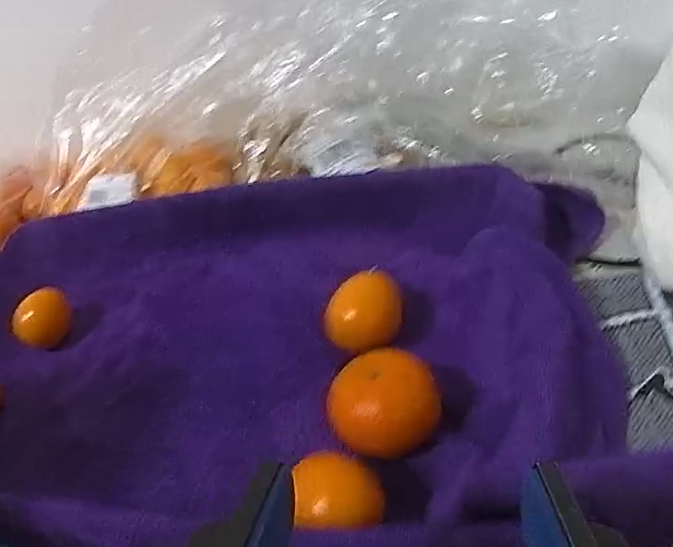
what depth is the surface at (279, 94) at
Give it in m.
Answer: 0.382
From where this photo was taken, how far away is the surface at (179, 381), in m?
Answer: 0.261
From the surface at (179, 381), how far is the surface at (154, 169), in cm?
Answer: 18.3
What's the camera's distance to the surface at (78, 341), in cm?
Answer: 30.1
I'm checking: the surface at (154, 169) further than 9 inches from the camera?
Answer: yes
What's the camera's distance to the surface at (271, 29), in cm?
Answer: 38.3
